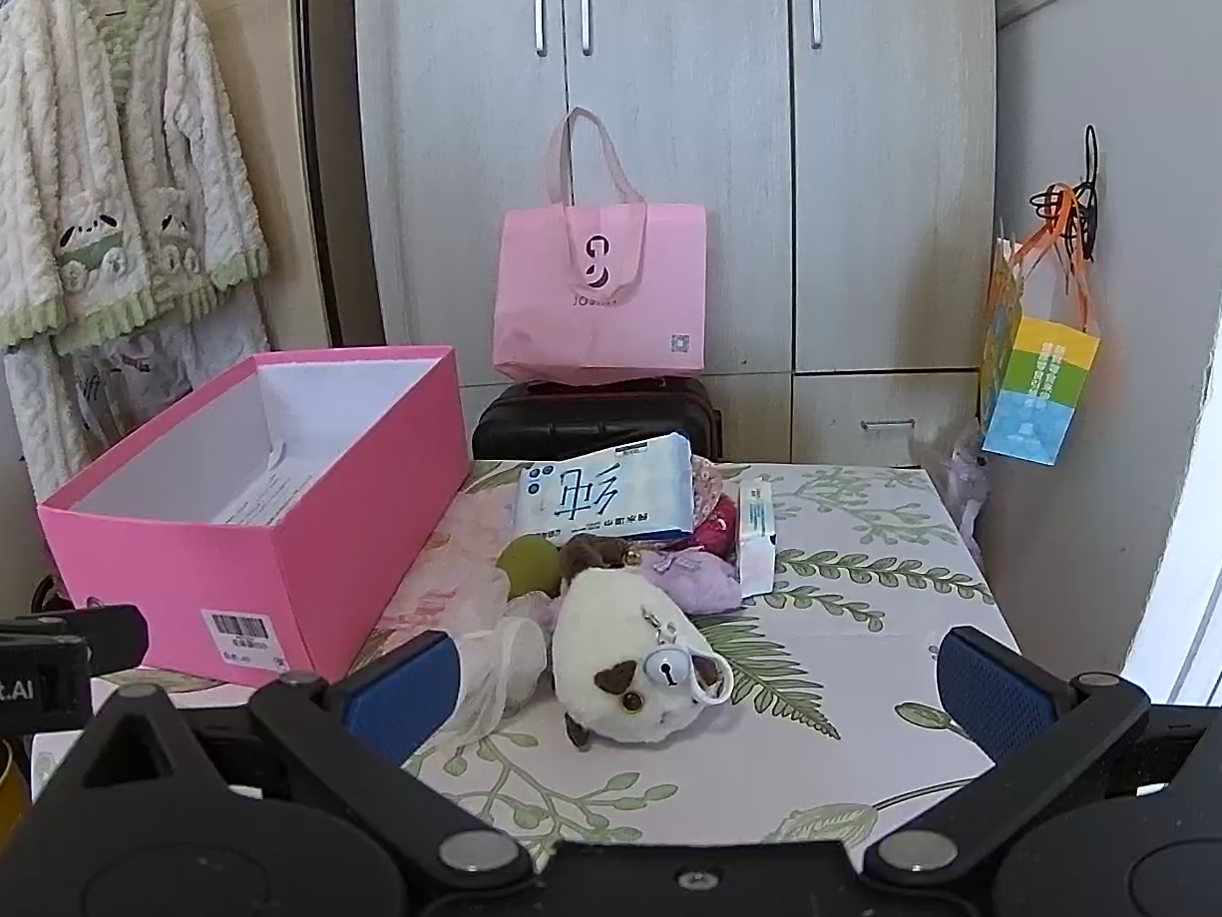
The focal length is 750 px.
the white plush animal @ (636, 674) width, estimated (centimeters)	7.4
the colourful bag @ (598, 285) camera range (centimeters)	106.2
the white plush animal @ (636, 674) z distance from camera (centimeters)	31.8
the green ball @ (532, 565) depth value (centimeters)	42.7
